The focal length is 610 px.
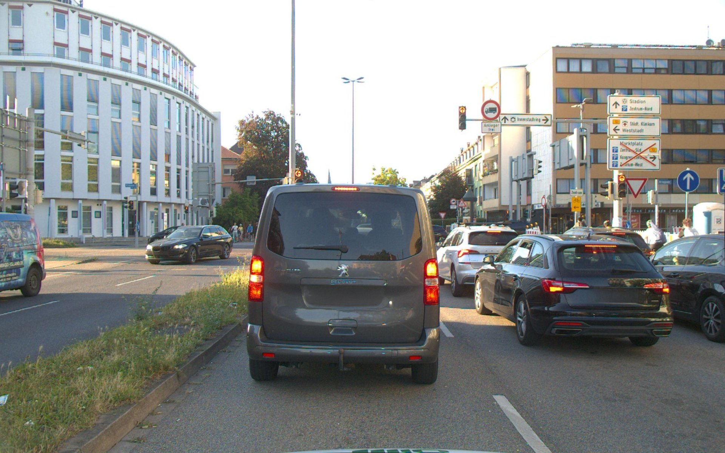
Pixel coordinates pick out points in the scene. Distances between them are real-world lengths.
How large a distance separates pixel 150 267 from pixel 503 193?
49842 millimetres

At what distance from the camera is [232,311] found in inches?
374

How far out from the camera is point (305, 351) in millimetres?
5339

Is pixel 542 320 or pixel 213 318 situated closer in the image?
pixel 542 320

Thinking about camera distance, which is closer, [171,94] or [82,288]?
[82,288]

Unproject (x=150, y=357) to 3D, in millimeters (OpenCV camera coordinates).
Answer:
(-2020, 1192, 5663)

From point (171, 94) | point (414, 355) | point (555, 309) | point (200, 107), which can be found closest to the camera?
point (414, 355)

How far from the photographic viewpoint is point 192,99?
7251 centimetres

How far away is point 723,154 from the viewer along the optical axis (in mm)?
61036

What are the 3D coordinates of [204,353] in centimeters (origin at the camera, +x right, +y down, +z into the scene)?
(-180, 137, 669)

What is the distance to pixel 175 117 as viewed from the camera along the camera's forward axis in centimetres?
6909

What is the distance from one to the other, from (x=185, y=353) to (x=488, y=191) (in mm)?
69455

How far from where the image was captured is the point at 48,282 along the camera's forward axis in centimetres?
1438

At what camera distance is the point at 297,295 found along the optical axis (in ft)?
17.9

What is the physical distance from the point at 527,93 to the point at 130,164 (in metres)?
42.7

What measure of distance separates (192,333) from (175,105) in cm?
6631

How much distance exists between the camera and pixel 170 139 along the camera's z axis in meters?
68.0

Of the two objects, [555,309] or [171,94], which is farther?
[171,94]

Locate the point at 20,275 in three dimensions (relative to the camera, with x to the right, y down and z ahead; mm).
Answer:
(-7488, 1078, 13131)

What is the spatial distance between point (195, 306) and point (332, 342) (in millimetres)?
5196

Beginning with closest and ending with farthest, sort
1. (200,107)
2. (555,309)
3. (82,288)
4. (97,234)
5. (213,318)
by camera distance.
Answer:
(555,309) → (213,318) → (82,288) → (97,234) → (200,107)

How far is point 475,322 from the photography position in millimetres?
9942

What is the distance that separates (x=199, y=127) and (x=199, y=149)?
2.76 metres
